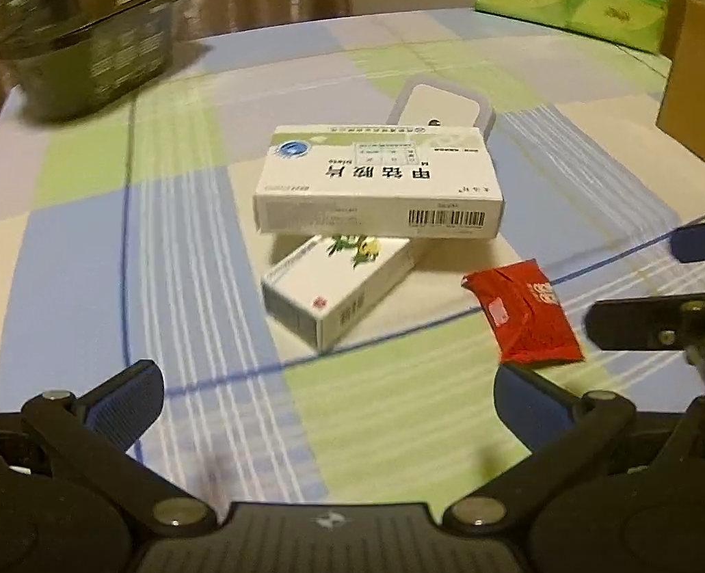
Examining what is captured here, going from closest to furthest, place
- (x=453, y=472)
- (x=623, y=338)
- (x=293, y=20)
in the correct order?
1. (x=623, y=338)
2. (x=453, y=472)
3. (x=293, y=20)

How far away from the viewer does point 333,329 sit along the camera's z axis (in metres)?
0.233

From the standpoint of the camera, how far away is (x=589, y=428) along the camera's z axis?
0.085 meters

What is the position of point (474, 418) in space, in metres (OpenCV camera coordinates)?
(0.053, 0.058, 0.214)

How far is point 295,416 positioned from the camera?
214 millimetres

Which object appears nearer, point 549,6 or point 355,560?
point 355,560

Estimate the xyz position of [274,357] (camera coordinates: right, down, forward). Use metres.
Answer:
(-0.036, 0.033, 0.234)

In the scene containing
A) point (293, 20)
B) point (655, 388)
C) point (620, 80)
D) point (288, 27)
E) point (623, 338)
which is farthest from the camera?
point (293, 20)

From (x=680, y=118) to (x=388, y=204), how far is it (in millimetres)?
327

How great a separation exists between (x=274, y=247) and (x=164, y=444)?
5.07 inches

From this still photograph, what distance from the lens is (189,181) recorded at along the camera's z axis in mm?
327

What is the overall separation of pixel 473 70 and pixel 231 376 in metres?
0.389

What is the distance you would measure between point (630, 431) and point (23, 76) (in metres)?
0.463

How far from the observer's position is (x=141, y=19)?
382mm

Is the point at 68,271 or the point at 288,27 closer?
the point at 68,271

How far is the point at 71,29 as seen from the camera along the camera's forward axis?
0.322 metres

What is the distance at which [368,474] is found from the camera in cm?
19.6

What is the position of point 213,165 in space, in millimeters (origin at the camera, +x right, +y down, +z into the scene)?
(-98, -84, 342)

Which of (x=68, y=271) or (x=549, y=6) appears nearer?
(x=68, y=271)

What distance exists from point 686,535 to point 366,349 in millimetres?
193

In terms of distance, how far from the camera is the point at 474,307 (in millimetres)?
258

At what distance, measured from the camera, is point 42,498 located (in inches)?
2.26

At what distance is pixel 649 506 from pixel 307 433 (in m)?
0.165
